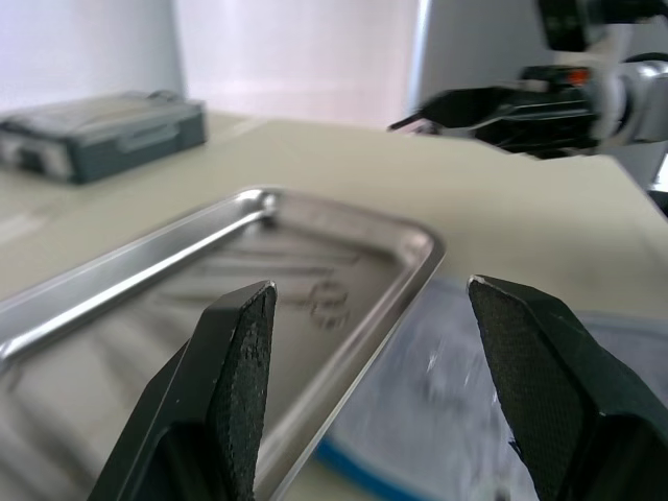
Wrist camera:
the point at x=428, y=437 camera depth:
18 cm
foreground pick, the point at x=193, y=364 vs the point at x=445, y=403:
the point at x=193, y=364
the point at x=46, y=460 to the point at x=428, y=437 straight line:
16 cm
